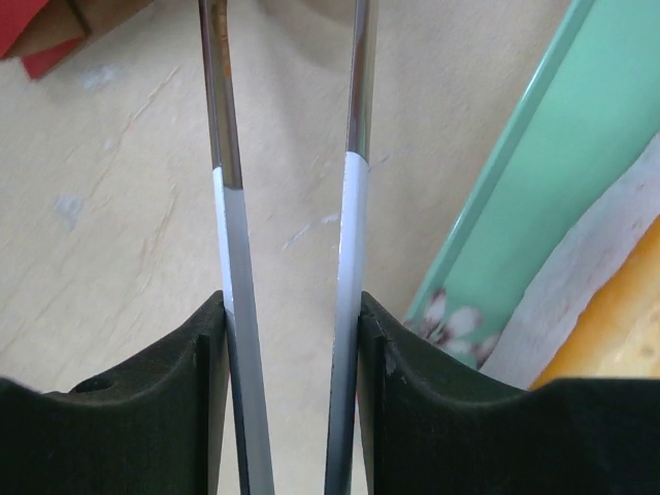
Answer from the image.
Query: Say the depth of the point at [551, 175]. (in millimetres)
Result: 197 millimetres
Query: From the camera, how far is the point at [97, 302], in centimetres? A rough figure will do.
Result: 23 centimetres
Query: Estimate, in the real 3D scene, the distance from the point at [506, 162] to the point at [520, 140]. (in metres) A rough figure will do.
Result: 0.01 metres
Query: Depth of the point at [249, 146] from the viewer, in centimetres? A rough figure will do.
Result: 21 centimetres
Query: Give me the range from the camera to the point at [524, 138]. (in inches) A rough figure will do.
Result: 8 inches
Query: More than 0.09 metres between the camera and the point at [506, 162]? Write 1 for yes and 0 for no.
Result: 1
